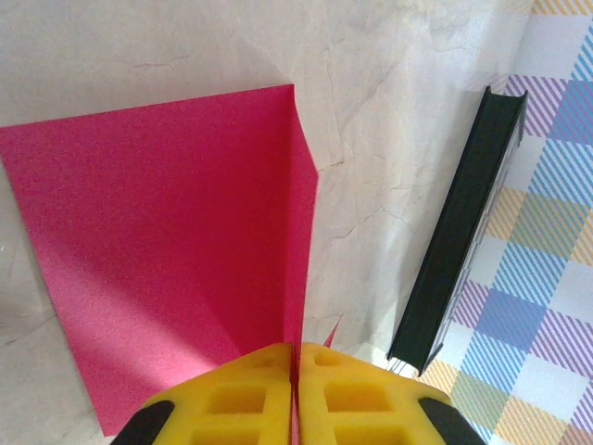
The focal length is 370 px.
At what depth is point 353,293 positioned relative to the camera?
271mm

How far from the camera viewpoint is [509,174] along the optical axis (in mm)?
599

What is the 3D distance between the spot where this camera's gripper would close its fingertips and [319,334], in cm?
15.3

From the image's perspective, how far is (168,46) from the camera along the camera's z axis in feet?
0.30

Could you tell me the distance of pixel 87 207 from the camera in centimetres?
8.6

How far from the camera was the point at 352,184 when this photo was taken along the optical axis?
0.21 meters

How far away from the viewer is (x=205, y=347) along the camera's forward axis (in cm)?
13.5

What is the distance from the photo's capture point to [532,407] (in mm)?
626

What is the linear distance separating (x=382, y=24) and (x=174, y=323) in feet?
0.54

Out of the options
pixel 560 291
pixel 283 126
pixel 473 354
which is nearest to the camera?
pixel 283 126

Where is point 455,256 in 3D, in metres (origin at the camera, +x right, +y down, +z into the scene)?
(0.196, 0.039, 0.433)

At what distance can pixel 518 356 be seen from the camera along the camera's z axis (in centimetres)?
62.9

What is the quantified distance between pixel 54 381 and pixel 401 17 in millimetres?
215

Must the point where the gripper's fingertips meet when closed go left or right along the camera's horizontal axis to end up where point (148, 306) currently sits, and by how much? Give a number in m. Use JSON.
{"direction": "left", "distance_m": 0.044}

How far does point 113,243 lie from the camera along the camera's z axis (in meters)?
0.09

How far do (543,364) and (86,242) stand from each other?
2.438 ft

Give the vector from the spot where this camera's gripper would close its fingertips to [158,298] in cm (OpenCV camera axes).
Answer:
(-4.1, -1.2, 1.9)

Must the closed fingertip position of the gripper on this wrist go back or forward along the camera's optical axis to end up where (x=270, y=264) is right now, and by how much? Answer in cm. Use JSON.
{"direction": "forward", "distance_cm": 5.8}

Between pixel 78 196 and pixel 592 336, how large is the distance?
28.91 inches

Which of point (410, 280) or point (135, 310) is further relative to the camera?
point (410, 280)

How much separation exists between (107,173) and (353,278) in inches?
7.93

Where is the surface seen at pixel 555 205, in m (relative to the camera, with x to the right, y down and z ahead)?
(0.418, -0.029, 0.569)

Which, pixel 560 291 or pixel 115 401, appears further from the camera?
pixel 560 291

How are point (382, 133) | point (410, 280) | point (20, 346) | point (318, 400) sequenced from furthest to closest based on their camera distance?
point (410, 280) > point (382, 133) > point (20, 346) > point (318, 400)

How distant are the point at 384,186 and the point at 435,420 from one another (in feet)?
0.68

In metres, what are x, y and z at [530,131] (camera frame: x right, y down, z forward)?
(0.381, -0.148, 0.574)

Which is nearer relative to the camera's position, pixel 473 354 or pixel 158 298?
pixel 158 298
